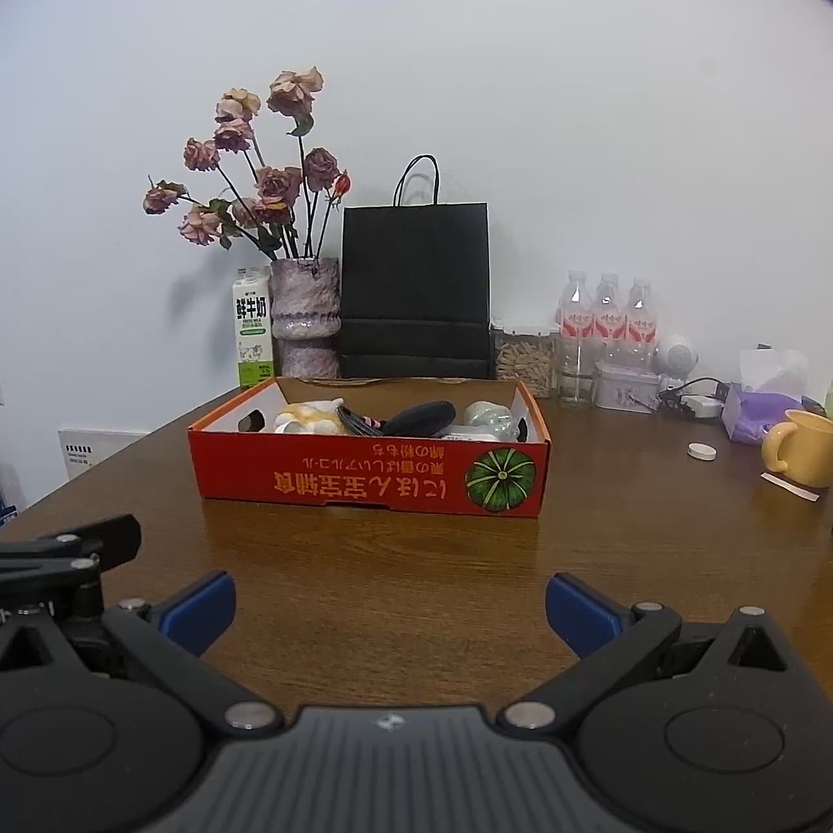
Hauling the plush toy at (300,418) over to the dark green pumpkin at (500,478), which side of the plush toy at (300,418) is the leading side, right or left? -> right
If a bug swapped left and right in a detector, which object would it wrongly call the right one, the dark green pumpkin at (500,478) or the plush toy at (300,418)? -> the plush toy
